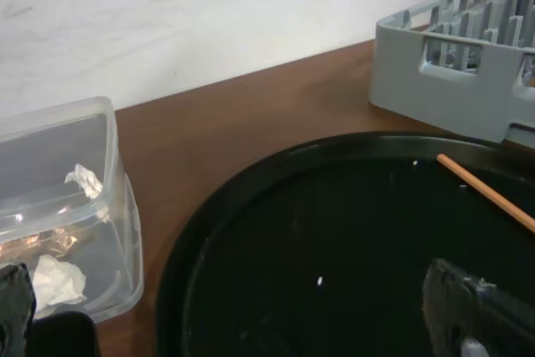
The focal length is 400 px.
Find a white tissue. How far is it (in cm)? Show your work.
Location: (58, 277)
Edges: (55, 259), (61, 303)
Size in the image = sqrt((61 - 55)**2 + (303 - 259)**2) = 44 px
True size ~ 3.2 cm
Depth = focal length * true size / size in the image = 400 * 3.2 / 44 = 29.1 cm
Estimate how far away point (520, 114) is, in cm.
37.1
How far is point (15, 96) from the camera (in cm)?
56.0
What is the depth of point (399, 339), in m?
0.252
